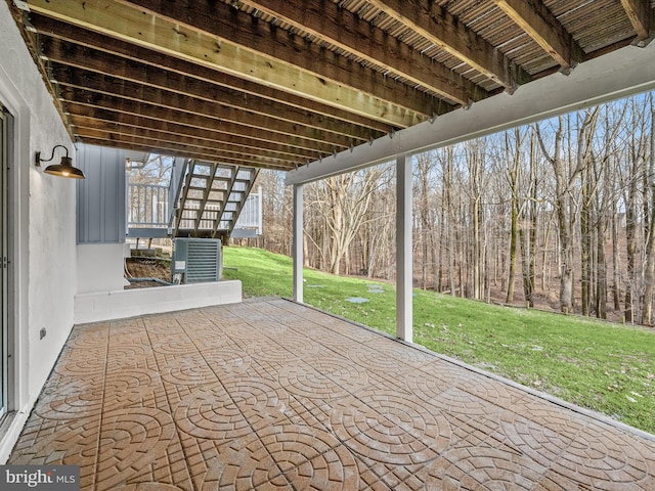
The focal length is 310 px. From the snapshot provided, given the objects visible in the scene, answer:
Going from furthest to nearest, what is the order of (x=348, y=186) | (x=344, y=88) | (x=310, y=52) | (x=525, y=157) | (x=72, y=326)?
(x=348, y=186) → (x=525, y=157) → (x=72, y=326) → (x=344, y=88) → (x=310, y=52)

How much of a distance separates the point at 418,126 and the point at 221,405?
3578 mm

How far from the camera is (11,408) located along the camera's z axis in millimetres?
2092

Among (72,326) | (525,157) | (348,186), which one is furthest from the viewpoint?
(348,186)

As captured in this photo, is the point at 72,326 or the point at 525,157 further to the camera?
the point at 525,157

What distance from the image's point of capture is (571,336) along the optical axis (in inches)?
209

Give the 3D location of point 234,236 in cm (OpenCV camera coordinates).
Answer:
(-242, -23, 798)

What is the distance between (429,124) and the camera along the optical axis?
11.8 ft

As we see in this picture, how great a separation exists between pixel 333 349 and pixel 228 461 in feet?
6.45

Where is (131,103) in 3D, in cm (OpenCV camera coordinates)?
(-218, -158, 341)

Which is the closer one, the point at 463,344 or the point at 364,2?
the point at 364,2

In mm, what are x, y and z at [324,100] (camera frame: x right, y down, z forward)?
(-25, -1433, 3025)

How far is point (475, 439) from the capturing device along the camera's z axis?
80.0 inches

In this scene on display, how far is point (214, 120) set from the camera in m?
3.87

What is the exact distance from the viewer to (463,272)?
1088 centimetres

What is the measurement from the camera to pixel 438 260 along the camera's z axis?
11.8 meters

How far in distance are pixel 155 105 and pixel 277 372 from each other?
10.5ft

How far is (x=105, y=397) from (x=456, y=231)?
1069cm

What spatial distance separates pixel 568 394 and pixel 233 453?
3440mm

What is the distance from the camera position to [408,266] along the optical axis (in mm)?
3990

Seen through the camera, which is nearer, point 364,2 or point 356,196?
point 364,2

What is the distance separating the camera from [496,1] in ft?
5.74

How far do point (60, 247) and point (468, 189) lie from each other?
10.4 meters
